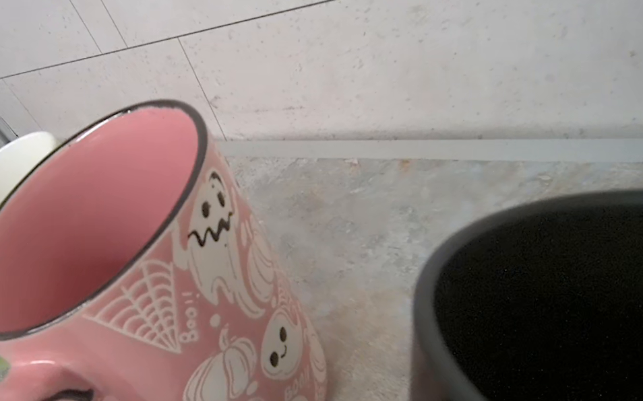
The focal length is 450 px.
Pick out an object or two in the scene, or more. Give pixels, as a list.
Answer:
- black mug [638,382]

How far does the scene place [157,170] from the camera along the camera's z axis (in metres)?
0.150

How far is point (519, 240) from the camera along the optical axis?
0.307ft

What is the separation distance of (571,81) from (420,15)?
7.7cm

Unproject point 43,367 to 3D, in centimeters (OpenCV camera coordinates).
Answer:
(-6.6, 3.7, 9.3)

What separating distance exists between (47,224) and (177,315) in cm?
7.6

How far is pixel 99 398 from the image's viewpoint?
0.343 ft

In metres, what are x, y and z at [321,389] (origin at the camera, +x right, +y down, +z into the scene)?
(-0.001, 0.071, 0.178)

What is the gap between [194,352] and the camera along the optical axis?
0.370 feet

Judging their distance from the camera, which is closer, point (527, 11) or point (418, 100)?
point (527, 11)

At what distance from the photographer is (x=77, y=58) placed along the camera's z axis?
404mm

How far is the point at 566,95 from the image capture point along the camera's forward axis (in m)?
0.266

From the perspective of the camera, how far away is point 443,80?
11.25 inches

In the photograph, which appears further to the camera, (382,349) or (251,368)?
(382,349)

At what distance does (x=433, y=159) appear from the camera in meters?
0.266

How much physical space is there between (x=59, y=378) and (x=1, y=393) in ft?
0.043

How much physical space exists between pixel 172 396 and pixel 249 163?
0.724ft

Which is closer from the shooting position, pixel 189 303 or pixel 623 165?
pixel 189 303
